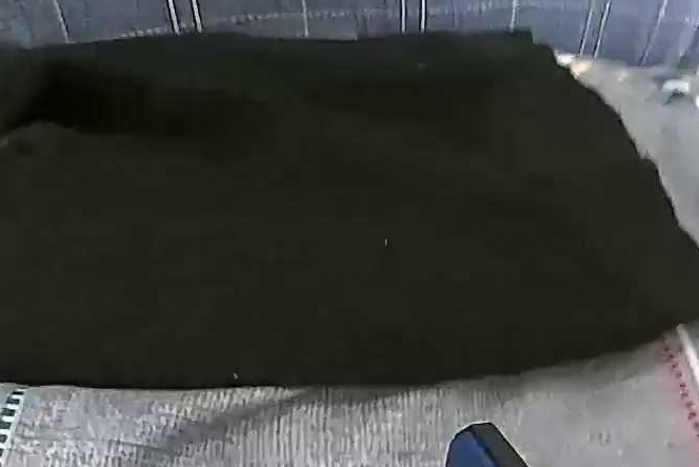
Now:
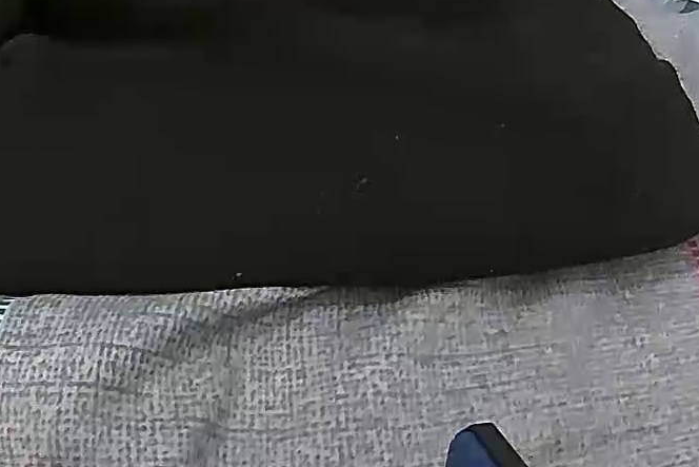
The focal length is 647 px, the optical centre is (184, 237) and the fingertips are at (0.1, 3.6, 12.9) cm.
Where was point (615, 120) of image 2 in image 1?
[594, 222]
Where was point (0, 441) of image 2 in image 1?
out of view
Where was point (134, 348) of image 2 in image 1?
[138, 445]
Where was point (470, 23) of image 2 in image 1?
[460, 121]
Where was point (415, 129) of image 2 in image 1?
[404, 233]
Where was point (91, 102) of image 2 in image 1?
[102, 198]
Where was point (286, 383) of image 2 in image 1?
out of view
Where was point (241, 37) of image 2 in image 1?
[245, 137]
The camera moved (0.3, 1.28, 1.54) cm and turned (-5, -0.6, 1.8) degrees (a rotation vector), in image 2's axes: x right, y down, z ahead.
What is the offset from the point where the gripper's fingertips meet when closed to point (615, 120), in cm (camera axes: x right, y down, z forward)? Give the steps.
In image 1: (594, 222)
Lens distortion: too large to triangulate
Estimated depth ≈ 19.8 cm
Right of the camera ≈ 15.9 cm
Down from the camera ≈ -4.3 cm
Offset = (right, down, depth) - fingertips = (15.9, -4.3, 19.8) - (0.1, 3.6, 12.9) = (15.8, -7.9, 6.9) cm
Between the fingers? no
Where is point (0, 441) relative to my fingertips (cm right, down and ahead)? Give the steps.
In image 1: out of view, so can't triangulate
Estimated depth ≈ 15.1 cm
Right of the camera ≈ -4.6 cm
Down from the camera ≈ 5.1 cm
Offset = (right, down, depth) - fingertips = (-4.6, 5.1, 15.1) - (0.1, 3.6, 12.9) = (-4.7, 1.5, 2.2) cm
Between the fingers? no
